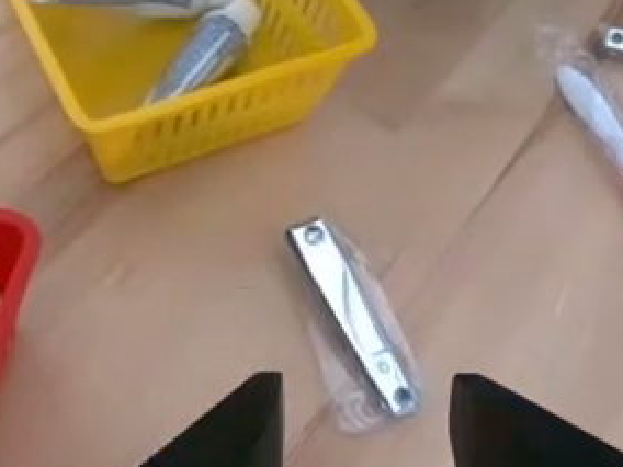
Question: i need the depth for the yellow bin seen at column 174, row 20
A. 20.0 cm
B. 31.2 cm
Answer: B. 31.2 cm

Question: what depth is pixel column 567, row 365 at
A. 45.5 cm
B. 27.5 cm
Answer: B. 27.5 cm

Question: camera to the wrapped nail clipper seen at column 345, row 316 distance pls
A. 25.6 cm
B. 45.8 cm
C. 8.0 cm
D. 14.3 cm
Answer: A. 25.6 cm

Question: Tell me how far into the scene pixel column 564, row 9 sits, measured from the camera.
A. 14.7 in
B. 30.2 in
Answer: A. 14.7 in

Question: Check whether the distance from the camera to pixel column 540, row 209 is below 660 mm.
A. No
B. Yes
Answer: B. Yes

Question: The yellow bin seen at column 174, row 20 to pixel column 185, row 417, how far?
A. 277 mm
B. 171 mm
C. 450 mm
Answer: B. 171 mm

